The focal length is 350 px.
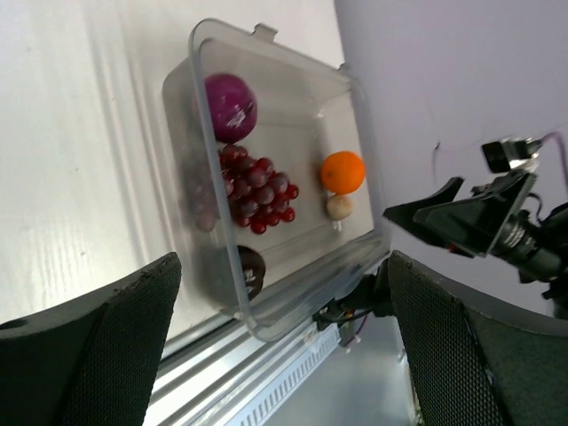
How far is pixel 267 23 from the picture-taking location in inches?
21.74

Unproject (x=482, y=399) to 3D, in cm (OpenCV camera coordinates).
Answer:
(4.4, 4.3, 7.6)

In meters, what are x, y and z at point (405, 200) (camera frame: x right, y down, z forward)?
(0.295, -0.027, 0.847)

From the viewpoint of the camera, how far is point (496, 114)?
718mm

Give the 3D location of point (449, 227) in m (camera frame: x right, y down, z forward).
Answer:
(0.174, 0.018, 0.363)

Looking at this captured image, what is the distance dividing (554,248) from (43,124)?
0.517m

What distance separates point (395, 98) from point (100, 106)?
0.694 meters

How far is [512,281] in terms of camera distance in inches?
28.79

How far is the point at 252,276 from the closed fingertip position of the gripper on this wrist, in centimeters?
21.7

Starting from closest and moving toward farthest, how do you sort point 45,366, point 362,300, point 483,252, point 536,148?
1. point 45,366
2. point 483,252
3. point 536,148
4. point 362,300

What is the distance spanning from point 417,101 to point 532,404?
0.831m

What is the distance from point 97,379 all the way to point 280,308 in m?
0.303

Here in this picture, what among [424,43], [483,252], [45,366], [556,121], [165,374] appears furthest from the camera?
[424,43]

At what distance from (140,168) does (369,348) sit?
59.1 cm

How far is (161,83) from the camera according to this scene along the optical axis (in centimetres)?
36.0

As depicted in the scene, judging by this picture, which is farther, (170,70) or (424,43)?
(424,43)

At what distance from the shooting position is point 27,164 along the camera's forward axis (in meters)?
0.252

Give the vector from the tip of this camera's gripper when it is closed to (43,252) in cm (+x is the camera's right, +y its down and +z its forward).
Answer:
(-17.8, 1.3, 10.3)

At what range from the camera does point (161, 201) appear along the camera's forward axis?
343mm

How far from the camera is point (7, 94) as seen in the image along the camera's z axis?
0.809ft

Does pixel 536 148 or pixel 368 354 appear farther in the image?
pixel 368 354

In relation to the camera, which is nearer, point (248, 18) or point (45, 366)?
point (45, 366)

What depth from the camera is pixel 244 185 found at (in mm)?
372

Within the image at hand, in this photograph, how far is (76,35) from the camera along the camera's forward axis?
293 mm

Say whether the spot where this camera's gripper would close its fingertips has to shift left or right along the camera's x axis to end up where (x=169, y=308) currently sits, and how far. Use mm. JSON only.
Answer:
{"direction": "left", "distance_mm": 43}

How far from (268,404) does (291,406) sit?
5.6 cm

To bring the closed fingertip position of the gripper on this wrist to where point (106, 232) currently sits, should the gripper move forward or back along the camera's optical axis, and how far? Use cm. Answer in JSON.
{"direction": "forward", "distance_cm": 14.4}
